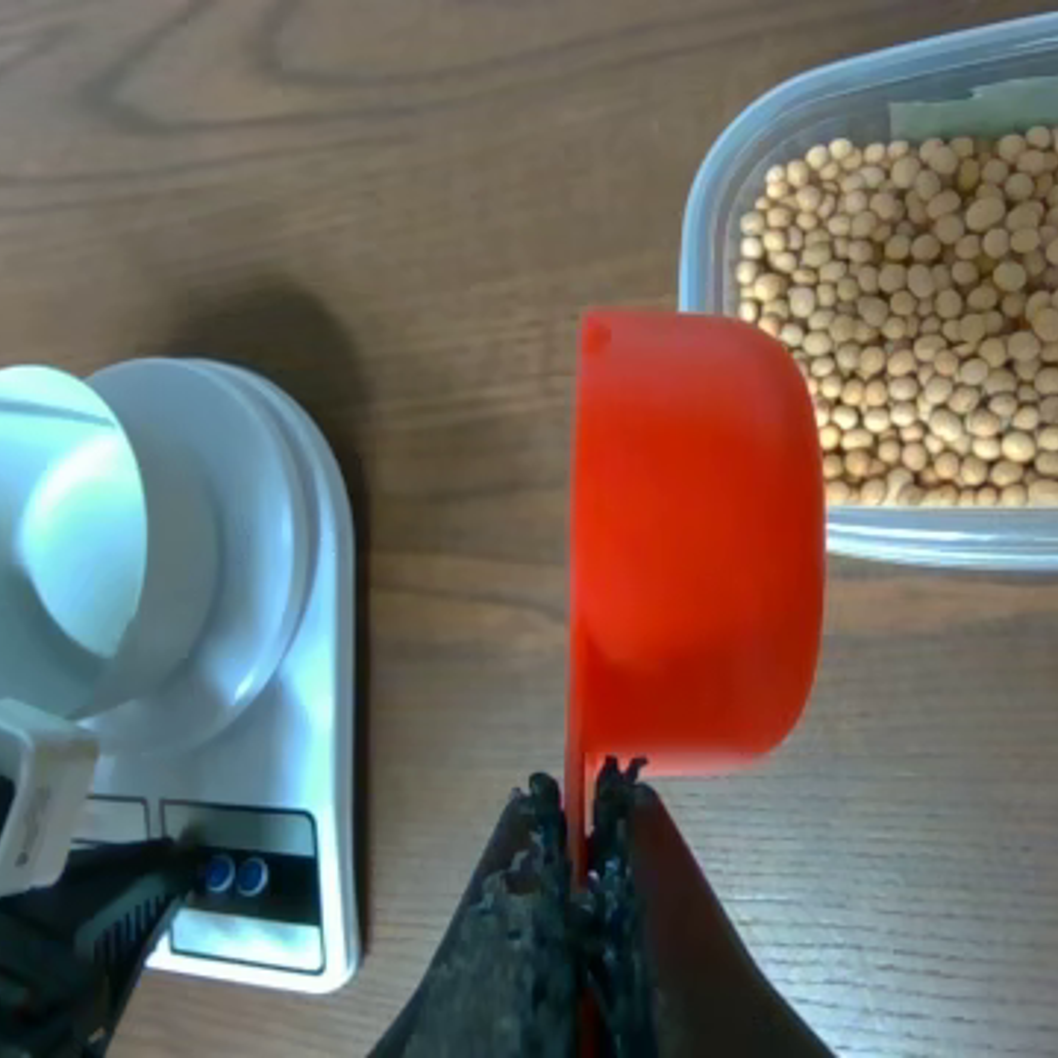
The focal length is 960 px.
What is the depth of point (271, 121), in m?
0.383
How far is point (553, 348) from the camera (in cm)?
32.4
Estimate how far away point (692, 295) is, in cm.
23.2
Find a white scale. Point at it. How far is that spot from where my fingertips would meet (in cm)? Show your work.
Where the fingertips would meet: at (553, 874), depth ≈ 9.5 cm
White scale: at (227, 750), depth ≈ 32.9 cm
Ahead = object depth - fingertip depth = 32.9 - 9.5 = 23.4 cm
Right of the fingertips ≈ -11.3 cm
Down from the fingertips ≈ 4.4 cm
Straight-line distance = √(ahead² + right² + down²) = √(23.4² + (-11.3)² + 4.4²) = 26.4 cm
